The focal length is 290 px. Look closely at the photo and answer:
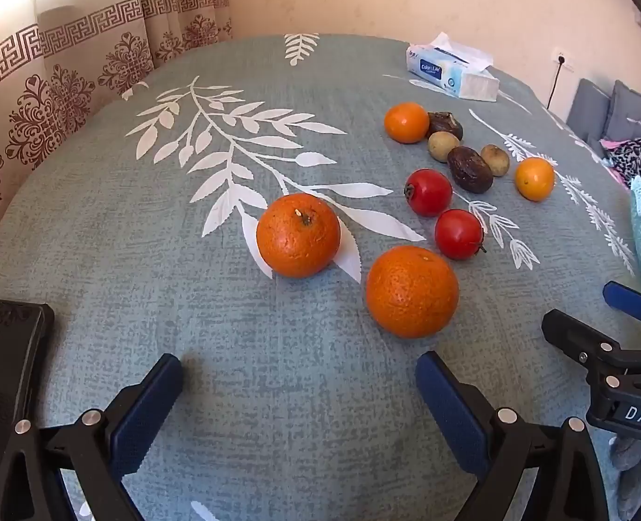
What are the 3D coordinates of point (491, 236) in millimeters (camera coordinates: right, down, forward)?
(111, -17, 162)

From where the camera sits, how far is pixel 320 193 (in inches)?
6.83

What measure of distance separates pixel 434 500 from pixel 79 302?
0.194m

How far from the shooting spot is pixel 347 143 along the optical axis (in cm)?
21.5

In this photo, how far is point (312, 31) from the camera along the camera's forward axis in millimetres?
834

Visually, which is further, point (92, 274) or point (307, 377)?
point (92, 274)

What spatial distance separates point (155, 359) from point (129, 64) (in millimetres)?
547

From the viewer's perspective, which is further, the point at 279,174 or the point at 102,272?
the point at 279,174

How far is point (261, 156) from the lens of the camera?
19.8 centimetres

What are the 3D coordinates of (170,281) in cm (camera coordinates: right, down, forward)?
(-7.4, 1.0, 12.8)

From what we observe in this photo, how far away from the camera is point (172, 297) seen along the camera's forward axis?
0.123 m

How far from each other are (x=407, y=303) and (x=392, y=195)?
9.8 centimetres

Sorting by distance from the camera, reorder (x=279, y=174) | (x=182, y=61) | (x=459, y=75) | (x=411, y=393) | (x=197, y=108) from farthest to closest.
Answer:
(x=182, y=61)
(x=459, y=75)
(x=197, y=108)
(x=279, y=174)
(x=411, y=393)

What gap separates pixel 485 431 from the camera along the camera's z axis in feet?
0.192

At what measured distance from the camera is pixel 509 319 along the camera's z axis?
0.125m

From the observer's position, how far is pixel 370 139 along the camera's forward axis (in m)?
0.221

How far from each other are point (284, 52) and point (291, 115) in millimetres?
257

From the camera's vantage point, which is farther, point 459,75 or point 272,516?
point 459,75

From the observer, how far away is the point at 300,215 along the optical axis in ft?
0.390

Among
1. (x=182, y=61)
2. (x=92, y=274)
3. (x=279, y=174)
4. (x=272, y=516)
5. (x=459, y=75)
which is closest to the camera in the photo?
(x=272, y=516)

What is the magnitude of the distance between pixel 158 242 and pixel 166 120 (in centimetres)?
16.9

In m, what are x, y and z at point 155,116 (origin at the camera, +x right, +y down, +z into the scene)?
(-0.169, -0.153, 0.237)

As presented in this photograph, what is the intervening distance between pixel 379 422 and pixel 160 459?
8.7 centimetres
